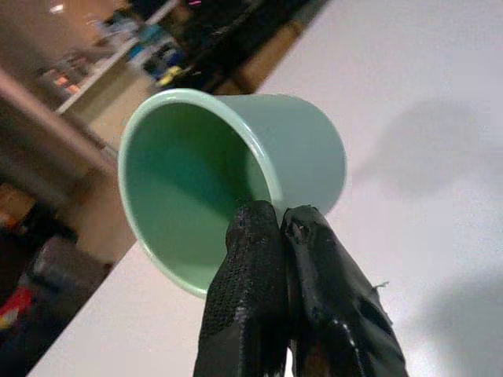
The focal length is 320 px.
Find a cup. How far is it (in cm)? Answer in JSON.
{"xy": [201, 155], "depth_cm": 15.5}
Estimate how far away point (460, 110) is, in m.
0.321
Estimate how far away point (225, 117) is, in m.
0.099
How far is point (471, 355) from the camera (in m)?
0.199
